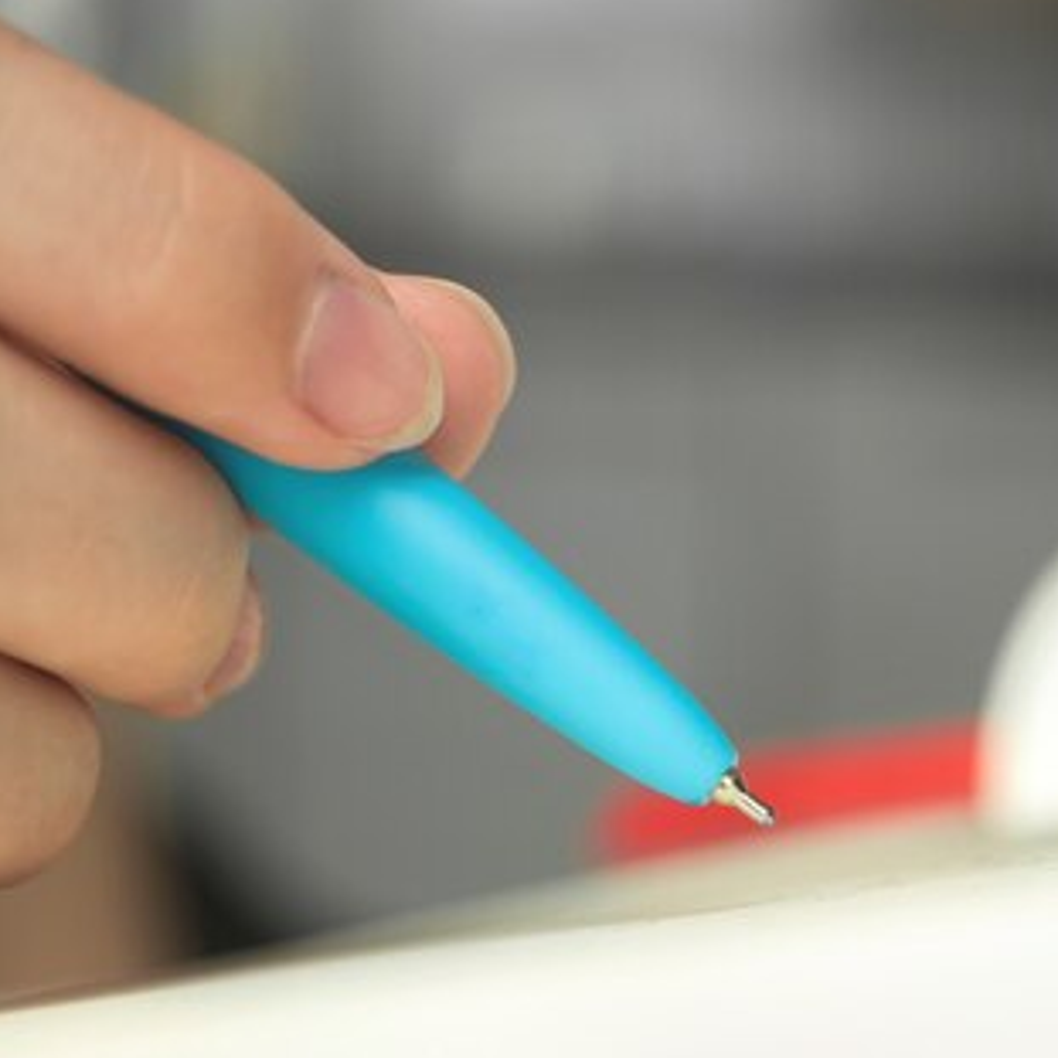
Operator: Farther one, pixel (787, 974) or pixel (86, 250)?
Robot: Pixel (86, 250).
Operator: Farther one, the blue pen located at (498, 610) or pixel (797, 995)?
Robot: The blue pen located at (498, 610).
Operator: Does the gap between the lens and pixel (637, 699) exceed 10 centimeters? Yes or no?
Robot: Yes.
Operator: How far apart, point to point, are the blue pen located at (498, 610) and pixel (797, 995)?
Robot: About 7.0 centimeters.
